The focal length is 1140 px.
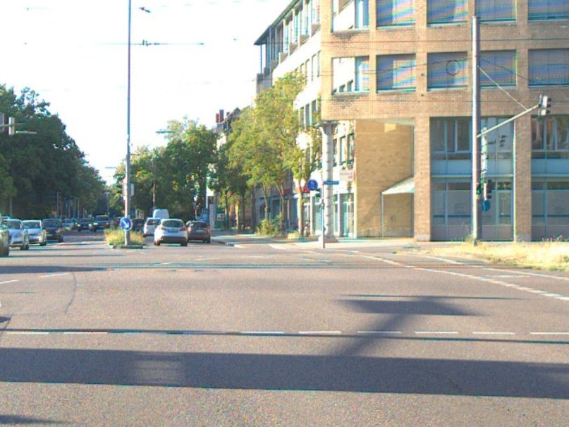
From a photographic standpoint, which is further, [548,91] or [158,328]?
[548,91]

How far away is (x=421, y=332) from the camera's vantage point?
13832 mm

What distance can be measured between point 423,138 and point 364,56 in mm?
5803

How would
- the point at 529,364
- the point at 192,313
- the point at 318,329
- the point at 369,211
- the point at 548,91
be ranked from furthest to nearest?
1. the point at 369,211
2. the point at 548,91
3. the point at 192,313
4. the point at 318,329
5. the point at 529,364

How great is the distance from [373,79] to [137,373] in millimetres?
58082

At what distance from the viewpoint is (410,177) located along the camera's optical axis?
254ft

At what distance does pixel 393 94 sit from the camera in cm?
6696

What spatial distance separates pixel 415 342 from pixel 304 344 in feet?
4.37

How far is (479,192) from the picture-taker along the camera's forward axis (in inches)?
2430

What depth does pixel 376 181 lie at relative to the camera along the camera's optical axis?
256 feet

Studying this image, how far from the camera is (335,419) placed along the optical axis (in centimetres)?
823

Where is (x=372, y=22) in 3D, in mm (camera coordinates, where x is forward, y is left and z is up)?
(67270, -5074, 10582)

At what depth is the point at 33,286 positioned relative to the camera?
68.7ft

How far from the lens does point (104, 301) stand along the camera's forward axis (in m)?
17.6

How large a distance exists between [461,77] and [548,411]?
58909 mm

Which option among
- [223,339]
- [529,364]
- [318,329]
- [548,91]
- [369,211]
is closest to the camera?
[529,364]

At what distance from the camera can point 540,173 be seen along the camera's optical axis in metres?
66.4

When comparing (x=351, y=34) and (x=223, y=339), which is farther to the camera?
(x=351, y=34)

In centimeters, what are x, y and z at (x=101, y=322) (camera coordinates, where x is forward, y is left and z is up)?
(1440, 234, -133)

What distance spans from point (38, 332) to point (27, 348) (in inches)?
59.4

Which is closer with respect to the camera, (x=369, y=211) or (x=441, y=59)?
(x=441, y=59)

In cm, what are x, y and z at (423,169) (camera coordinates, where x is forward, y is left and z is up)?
(6665, -791, 242)

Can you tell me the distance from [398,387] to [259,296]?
875cm
